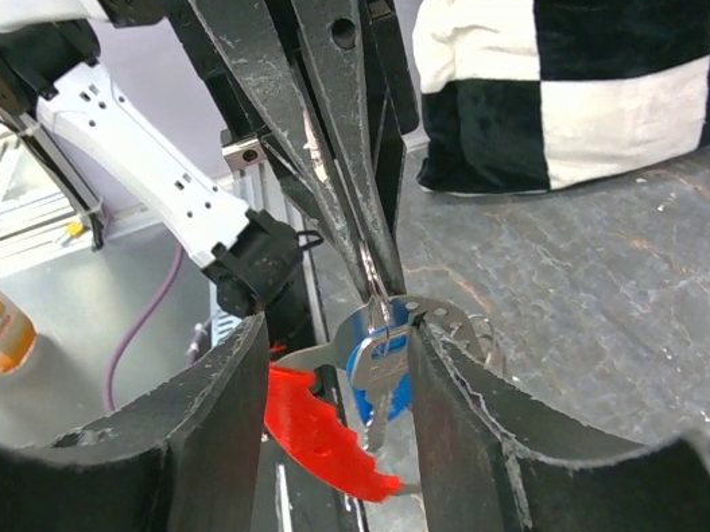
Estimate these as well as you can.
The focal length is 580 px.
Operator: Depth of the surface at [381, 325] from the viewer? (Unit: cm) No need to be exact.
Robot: 17 cm
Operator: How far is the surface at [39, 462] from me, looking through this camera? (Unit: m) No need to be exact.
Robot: 0.04 m
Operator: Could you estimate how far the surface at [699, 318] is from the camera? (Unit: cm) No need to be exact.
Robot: 53 cm
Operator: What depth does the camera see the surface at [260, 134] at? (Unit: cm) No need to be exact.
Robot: 21 cm
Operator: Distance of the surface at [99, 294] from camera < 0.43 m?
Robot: No
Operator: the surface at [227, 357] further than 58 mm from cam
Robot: Yes
